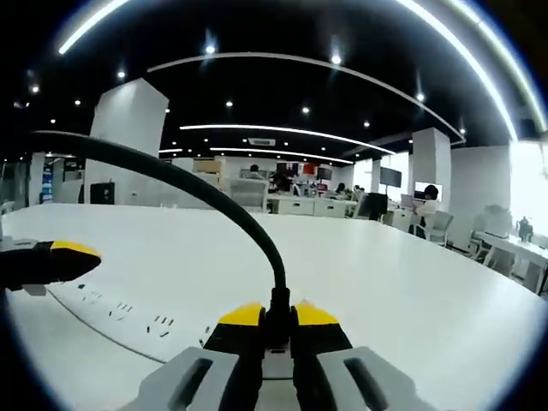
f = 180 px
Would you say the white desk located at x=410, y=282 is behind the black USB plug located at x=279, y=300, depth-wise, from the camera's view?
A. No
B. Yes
B
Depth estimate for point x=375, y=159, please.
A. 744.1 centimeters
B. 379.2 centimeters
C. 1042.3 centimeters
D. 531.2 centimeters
D
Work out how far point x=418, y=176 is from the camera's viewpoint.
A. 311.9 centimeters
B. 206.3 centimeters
A
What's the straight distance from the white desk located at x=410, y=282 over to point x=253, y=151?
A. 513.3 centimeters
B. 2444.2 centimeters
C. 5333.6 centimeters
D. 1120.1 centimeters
A
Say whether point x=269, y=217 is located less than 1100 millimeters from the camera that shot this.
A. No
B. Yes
B
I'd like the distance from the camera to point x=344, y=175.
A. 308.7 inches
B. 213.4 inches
B
